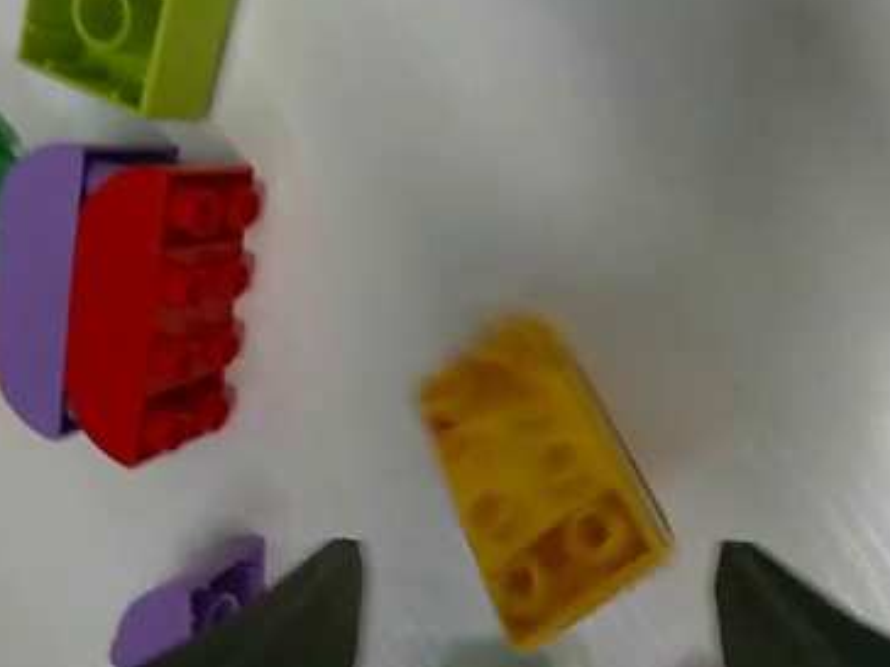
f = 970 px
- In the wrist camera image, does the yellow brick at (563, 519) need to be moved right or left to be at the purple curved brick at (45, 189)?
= left
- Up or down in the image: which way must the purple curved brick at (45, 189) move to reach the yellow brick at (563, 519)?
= down
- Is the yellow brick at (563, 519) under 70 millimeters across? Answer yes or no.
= yes
